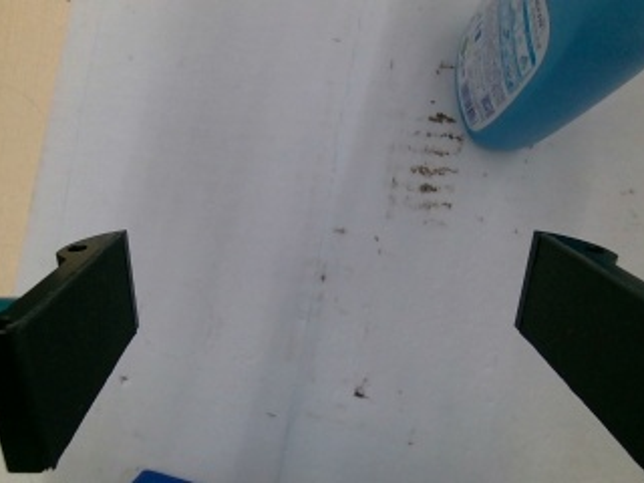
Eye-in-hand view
For the spot at (500, 43) versus the spot at (504, 427), the deeper object is the spot at (504, 427).
As the crow flies, the spot at (89, 194) to the spot at (504, 427) is 307mm.
distance from the spot at (500, 43) to the spot at (534, 453) is roughly 234mm
